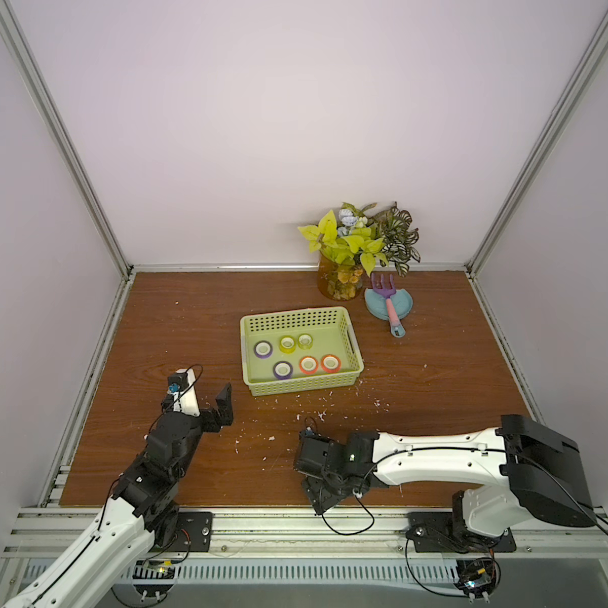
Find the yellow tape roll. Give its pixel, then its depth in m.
(287, 343), 1.033 m
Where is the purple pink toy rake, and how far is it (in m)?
(388, 290), 1.166 m
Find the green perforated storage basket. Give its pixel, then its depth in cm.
(281, 353), 102.0 cm
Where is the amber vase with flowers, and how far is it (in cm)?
(348, 242), 93.5 cm
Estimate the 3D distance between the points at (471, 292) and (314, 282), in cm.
50.8
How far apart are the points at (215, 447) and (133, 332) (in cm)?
44.5
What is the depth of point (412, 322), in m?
1.094
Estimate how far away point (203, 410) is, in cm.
71.0
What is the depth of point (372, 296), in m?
1.158
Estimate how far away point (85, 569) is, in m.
0.500
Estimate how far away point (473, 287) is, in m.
1.220
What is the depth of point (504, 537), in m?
0.740
